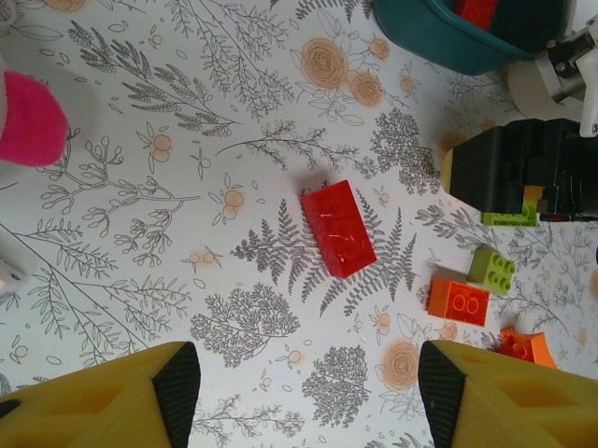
<question>From the camera's view, which side of the lime green brick @ [491, 270] should I push, left or right, to slide it away from the red lego @ [331, 209]?</question>
<answer>left</answer>
<question>In image pixel coordinates, with x growing rightward, does the red lego @ [331, 209] have a larger x value than the orange lego @ [455, 301]?</question>
<answer>no</answer>
